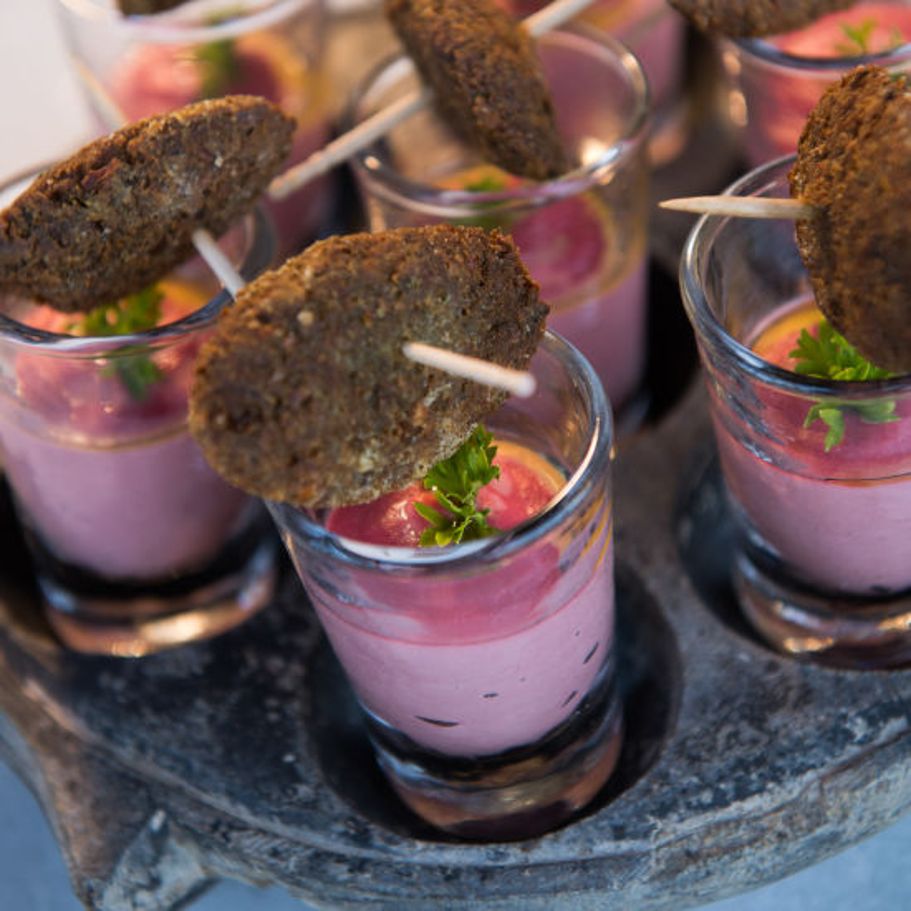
The depth of the pink mousse at 474,623 is 28.5 cm.
The glass rim at 496,542 has a depth from the camera of 27.7 cm.
The depth of the clear glass tumbler at 489,631 is 28.6 cm.
